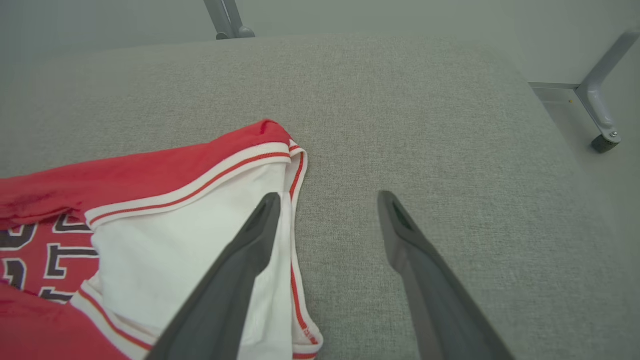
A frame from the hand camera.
**14 cm: is the spot at pixel <167, 109> farther than that from the camera? Return a boolean.**
true

**Straight-line distance, the spot at pixel <344, 17> to the spot at pixel <209, 145> in cm? Just the number.**
52.2

**Tell me: the spot at pixel <209, 145> or the spot at pixel <66, 135>, which is nearer the camera?**
spot at pixel <209, 145>

**In this picture, how far from the camera is the spot at pixel <426, 344> in cm? Just the number.**
6.2

**Give me the depth of the spot at pixel <69, 152>. Answer in cm. Just the number.**
24.4

